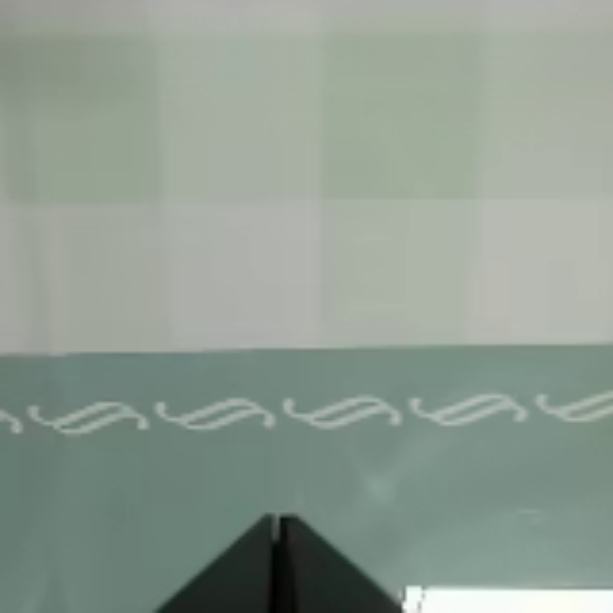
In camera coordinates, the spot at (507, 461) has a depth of 26.4 centimeters.
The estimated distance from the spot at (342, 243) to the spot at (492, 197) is 4.2 centimeters.
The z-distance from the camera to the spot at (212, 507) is 26.1 centimeters.
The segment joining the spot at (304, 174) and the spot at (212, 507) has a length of 10.3 centimeters.
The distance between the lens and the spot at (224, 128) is 22.8 centimeters.
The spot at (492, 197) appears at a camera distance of 24.0 centimeters.
